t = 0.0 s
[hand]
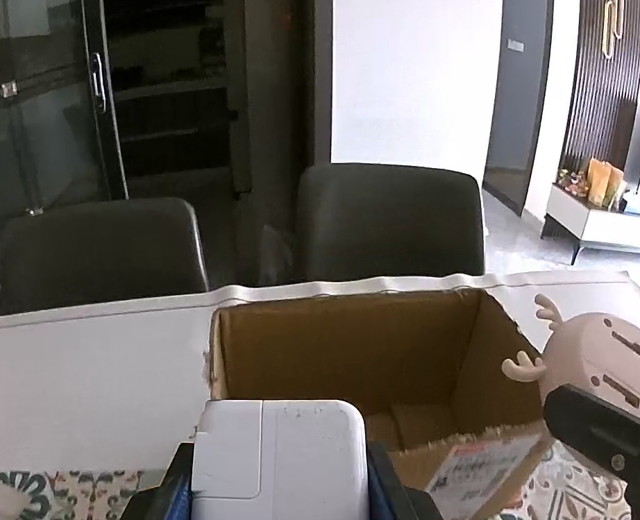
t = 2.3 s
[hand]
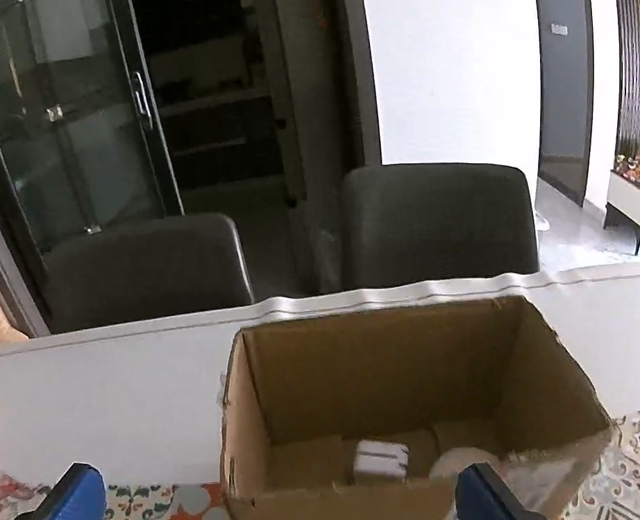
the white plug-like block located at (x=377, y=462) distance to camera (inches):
12
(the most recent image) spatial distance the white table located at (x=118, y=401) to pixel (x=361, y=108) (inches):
44
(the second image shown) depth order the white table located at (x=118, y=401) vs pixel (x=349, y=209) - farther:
pixel (x=349, y=209)
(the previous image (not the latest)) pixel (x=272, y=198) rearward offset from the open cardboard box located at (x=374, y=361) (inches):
51
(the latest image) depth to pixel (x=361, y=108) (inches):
51
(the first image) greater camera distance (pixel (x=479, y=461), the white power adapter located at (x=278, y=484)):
pixel (x=479, y=461)
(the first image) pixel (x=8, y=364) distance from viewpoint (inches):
18
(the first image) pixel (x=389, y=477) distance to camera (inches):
4
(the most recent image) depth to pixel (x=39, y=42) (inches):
44
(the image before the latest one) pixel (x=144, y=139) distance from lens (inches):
116
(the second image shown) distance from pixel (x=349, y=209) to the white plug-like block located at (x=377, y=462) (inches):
21
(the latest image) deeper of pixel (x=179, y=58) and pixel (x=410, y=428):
pixel (x=179, y=58)
